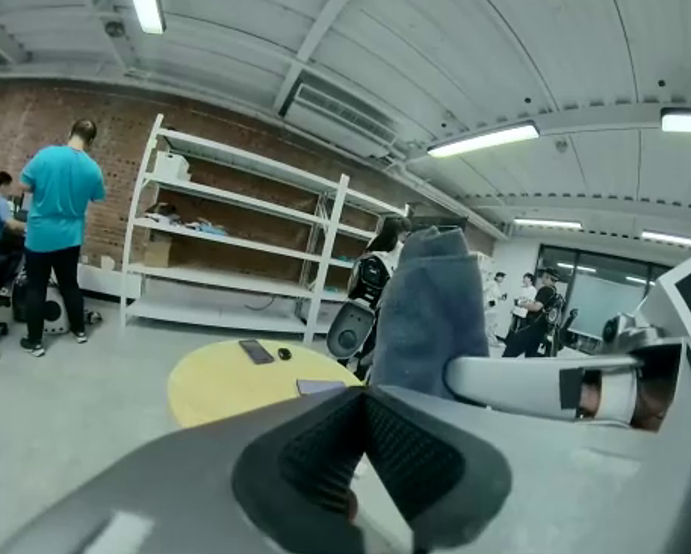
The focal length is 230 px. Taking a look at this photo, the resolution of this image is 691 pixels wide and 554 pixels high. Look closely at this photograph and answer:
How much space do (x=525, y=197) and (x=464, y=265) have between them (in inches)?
168.93

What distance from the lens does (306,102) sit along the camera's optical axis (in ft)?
6.564

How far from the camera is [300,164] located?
2757 mm

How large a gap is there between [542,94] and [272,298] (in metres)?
3.602

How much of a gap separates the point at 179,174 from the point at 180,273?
918 millimetres

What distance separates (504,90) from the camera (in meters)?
1.355

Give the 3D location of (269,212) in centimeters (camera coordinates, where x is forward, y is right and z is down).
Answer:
(270.8, -94.1, -79.3)

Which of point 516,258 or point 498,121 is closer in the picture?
point 498,121

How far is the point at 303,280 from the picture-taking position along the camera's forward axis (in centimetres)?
302.1

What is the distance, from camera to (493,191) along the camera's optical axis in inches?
132.04

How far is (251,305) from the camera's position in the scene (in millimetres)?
2805

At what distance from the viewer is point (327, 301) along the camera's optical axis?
327.2 cm

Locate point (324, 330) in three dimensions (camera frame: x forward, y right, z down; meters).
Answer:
(2.817, -0.268, 0.675)

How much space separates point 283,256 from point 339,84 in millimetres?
2054

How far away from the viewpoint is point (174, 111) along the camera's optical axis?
195.4 cm

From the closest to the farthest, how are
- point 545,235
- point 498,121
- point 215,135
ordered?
point 498,121 < point 215,135 < point 545,235

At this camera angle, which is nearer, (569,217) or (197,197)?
(197,197)

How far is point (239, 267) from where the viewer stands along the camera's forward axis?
2675 mm

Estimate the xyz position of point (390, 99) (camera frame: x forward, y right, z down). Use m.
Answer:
(2.016, 0.459, -1.890)

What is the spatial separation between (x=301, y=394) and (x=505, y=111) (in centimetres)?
271.6

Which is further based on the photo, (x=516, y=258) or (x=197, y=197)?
(x=516, y=258)

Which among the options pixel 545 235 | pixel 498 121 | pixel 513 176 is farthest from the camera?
pixel 545 235

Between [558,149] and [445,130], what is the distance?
1.318 meters
